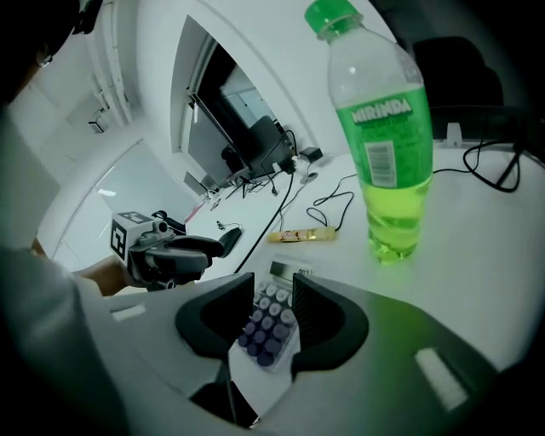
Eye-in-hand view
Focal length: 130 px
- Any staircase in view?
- no
